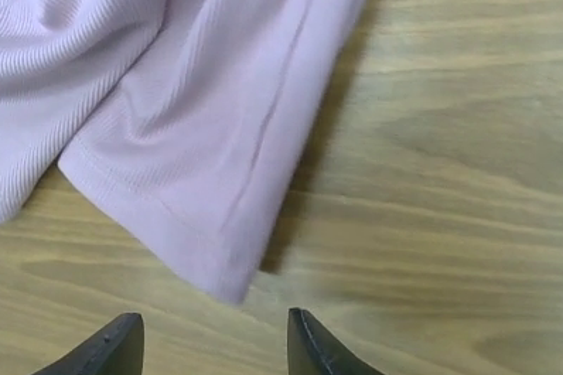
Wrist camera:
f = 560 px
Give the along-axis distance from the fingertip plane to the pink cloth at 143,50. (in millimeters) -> 103 millimetres
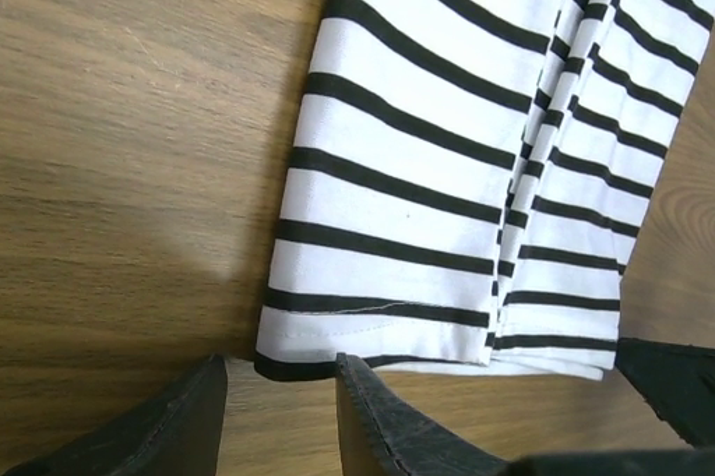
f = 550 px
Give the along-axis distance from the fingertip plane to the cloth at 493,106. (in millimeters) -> 77 millimetres
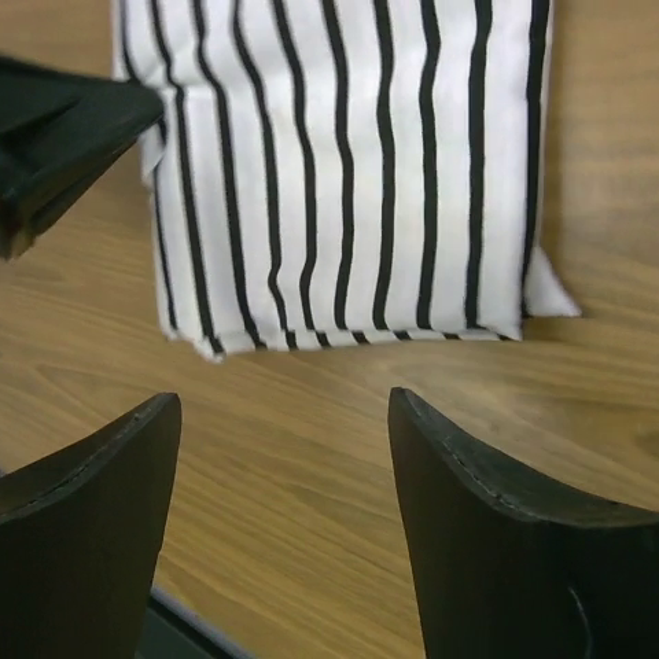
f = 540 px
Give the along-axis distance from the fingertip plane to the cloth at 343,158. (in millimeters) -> 115 millimetres
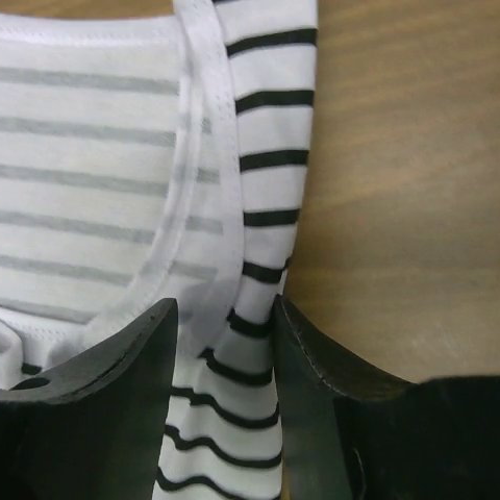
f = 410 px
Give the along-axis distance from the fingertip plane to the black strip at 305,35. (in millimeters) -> 58 millimetres
